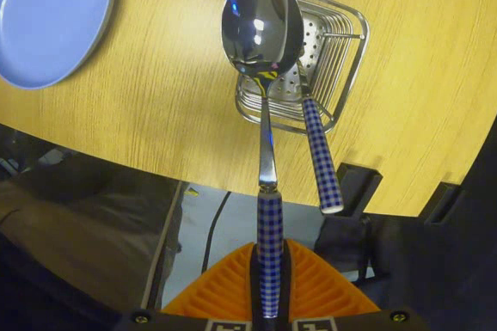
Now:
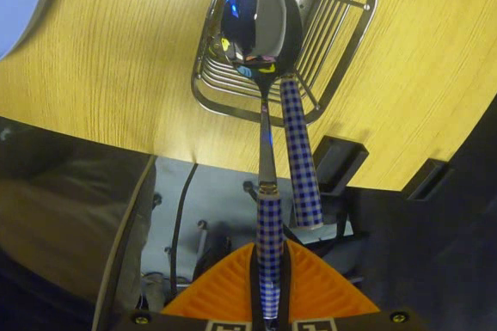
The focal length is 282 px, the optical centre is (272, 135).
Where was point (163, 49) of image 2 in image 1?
[201, 87]
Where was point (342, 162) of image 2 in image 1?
[359, 187]
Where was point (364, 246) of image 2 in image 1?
[387, 284]
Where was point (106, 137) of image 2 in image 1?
[145, 164]
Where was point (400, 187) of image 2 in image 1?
[416, 213]
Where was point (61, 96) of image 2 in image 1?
[105, 124]
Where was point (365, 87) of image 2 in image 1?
[374, 115]
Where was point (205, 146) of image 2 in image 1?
[234, 175]
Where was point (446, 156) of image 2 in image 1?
[457, 179]
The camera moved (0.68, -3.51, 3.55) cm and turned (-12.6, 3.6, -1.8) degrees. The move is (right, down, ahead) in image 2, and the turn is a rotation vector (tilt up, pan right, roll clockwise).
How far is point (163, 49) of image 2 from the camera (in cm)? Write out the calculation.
In image 1: (201, 87)
Lens distortion: too large to triangulate
Depth ~ 21.9 cm
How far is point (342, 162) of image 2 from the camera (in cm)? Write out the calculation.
In image 1: (359, 187)
Lens distortion: too large to triangulate
Depth ~ 32.8 cm
